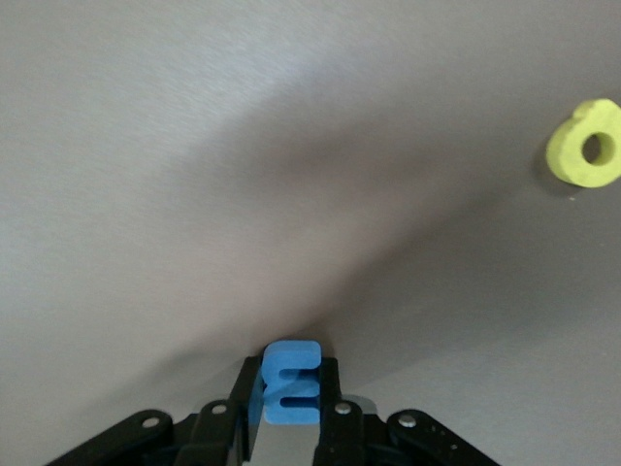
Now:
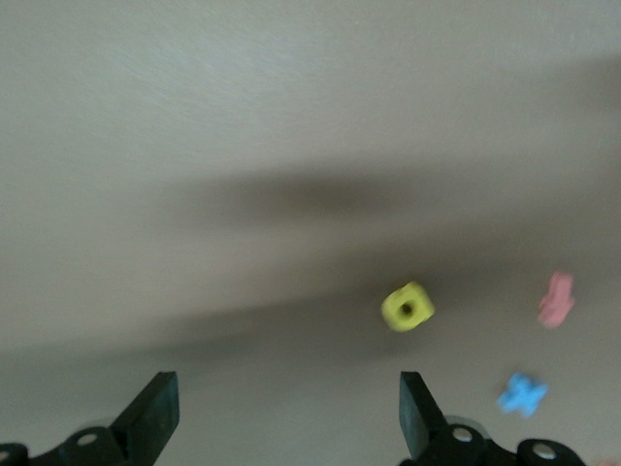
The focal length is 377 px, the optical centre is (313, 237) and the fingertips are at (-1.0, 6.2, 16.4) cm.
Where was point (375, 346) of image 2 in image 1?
[570, 239]
